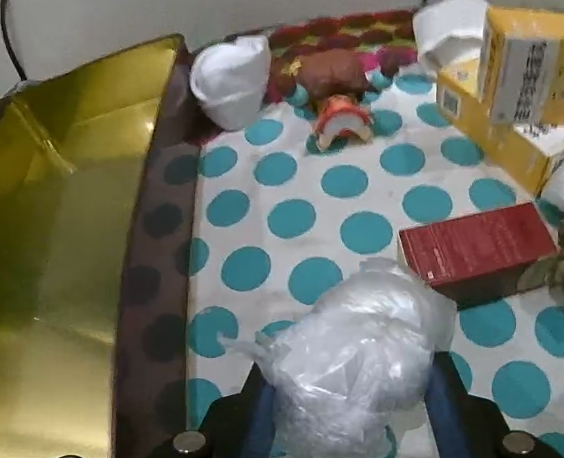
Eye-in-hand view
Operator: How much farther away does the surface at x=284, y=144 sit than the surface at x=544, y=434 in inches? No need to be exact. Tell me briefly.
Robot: 5 inches more distance.
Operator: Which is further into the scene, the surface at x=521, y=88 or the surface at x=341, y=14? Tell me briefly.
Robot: The surface at x=341, y=14, I'd say.
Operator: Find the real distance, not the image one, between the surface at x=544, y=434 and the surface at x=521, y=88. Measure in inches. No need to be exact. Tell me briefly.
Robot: About 6 inches apart.
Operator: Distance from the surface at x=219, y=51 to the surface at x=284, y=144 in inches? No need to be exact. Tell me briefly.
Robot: My estimate is 3 inches.
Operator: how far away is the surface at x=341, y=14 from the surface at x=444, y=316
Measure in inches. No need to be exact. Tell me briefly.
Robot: It's about 12 inches.
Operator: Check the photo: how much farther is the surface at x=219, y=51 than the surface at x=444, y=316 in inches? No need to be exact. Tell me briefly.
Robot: It's 5 inches farther away.
